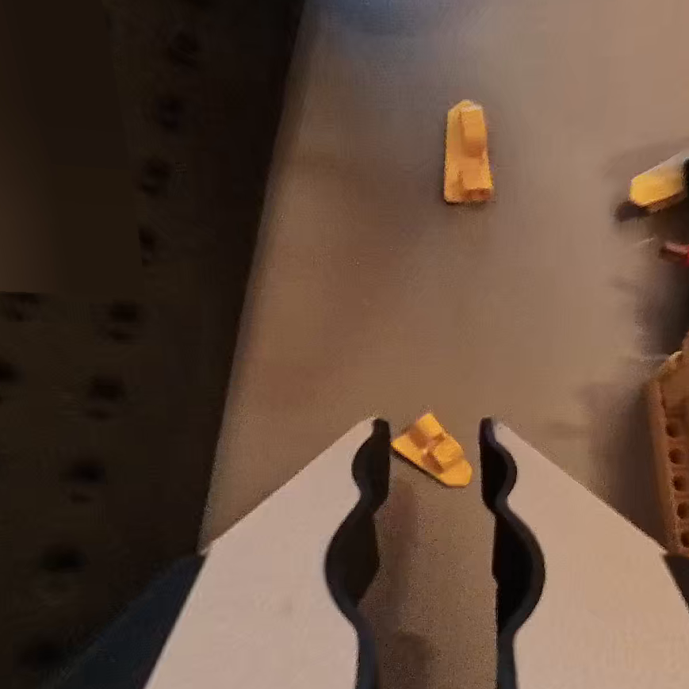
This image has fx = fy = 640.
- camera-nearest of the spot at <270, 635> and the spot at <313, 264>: The spot at <270, 635>
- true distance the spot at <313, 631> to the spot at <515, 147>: 19cm
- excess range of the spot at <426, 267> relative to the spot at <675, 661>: 14cm
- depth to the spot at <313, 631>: 8cm
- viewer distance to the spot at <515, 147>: 23cm
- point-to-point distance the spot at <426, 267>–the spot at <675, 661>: 15cm
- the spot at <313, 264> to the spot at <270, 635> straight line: 15cm
